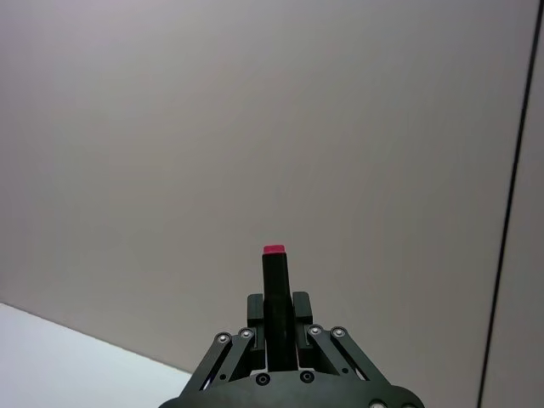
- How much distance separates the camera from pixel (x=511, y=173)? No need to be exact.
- roughly 31cm
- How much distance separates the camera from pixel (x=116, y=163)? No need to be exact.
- roughly 52cm
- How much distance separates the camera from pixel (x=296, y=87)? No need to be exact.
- roughly 39cm
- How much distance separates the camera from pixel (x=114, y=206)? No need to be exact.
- roughly 54cm
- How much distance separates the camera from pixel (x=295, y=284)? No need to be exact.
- roughly 43cm
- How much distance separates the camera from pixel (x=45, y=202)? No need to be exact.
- roughly 61cm
